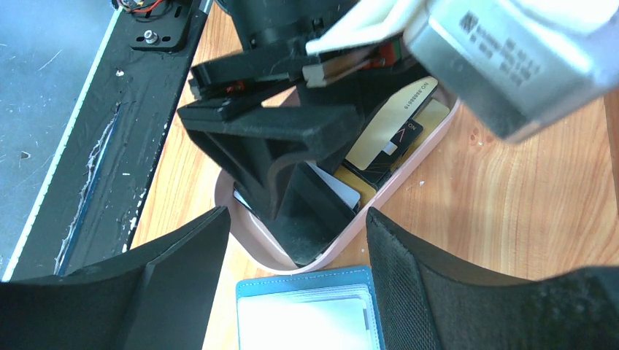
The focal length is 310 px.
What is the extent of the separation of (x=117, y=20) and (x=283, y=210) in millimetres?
326

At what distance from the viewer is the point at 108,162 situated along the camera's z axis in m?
0.313

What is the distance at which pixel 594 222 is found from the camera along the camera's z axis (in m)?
0.197

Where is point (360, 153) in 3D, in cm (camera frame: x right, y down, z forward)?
(3.8, -1.4, 22.4)

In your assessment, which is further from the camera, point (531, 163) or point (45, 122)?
point (45, 122)

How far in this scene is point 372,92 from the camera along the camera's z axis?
167mm

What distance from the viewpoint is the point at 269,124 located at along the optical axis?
110 millimetres

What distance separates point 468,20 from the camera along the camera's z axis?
0.068m

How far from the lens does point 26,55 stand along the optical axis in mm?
398

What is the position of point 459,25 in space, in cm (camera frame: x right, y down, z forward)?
(3.4, -3.3, 6.9)

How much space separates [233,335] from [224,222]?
0.455 feet

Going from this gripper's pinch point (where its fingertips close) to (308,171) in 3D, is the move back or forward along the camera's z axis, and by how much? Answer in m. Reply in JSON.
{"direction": "forward", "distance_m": 0.078}

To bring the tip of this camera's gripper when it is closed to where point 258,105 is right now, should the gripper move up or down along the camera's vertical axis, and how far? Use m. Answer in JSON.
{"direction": "up", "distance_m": 0.049}

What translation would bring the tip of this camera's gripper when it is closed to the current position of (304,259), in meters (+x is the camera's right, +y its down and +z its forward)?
(0.004, 0.041, 0.070)

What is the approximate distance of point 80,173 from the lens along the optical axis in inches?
12.41

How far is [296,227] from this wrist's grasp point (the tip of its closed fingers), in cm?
8.0

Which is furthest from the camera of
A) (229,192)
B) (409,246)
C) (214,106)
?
(229,192)

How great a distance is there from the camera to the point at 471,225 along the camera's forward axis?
214 mm

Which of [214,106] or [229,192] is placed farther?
[229,192]

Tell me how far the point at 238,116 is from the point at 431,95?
0.510 feet

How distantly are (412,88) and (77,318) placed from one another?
22.8 cm

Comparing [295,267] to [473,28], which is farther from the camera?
[295,267]

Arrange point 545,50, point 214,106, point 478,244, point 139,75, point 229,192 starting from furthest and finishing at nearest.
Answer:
1. point 139,75
2. point 229,192
3. point 478,244
4. point 214,106
5. point 545,50

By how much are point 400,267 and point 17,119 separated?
0.468 meters

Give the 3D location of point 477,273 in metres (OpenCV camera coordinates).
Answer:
(0.040, 0.023, 0.073)

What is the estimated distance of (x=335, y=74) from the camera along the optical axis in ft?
0.335

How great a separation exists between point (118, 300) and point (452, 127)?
23.6 cm
